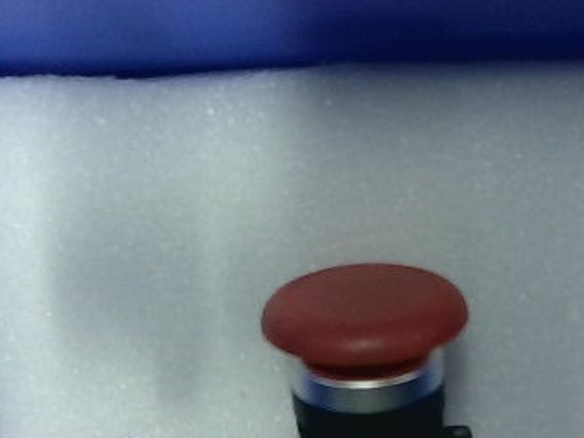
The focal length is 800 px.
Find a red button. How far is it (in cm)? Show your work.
Location: (366, 324)
Edge pixels: (262, 321), (467, 321)
Apparent size = 467 - 262 = 205 px
Actual size ~ 3.7 cm
Depth = focal length * actual size / apparent size = 800 * 3.7 / 205 = 14.4 cm
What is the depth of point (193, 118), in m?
0.165
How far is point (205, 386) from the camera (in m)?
0.175
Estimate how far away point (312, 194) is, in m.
0.167
